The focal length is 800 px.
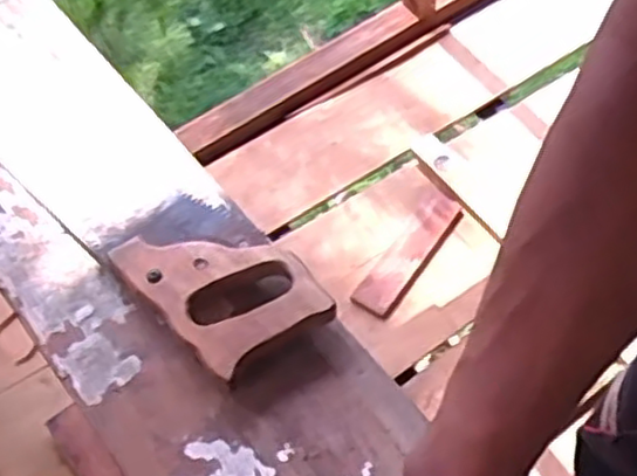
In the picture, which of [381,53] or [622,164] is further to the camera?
[381,53]

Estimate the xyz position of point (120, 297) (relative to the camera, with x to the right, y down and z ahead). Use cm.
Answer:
(-14.9, 4.5, 60.0)

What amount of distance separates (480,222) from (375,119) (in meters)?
0.298

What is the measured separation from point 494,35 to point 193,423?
1.286 m

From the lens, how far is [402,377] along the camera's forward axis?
128.3 centimetres

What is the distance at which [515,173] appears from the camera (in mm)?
1427

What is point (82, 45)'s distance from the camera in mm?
738

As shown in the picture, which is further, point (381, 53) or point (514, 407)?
point (381, 53)

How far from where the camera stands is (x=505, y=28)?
1639mm

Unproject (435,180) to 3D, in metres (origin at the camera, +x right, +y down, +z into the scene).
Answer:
(0.207, -0.101, 1.432)

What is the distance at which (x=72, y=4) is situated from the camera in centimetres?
272.4

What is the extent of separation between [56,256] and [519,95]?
1.121 meters

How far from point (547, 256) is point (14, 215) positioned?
1.484 ft

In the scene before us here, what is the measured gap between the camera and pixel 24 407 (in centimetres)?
124.0

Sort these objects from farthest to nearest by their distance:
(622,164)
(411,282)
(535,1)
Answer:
(535,1), (411,282), (622,164)

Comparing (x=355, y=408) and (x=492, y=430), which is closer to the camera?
(x=492, y=430)

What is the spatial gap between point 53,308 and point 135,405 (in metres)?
0.103

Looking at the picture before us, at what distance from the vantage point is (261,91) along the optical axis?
1.528 m

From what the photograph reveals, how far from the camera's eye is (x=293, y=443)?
1.772 feet

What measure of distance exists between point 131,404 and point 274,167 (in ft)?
3.107

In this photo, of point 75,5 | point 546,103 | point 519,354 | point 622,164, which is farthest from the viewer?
point 75,5

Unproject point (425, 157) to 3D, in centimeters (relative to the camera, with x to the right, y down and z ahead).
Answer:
(19.4, -14.6, 146.4)

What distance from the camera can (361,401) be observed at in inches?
21.92
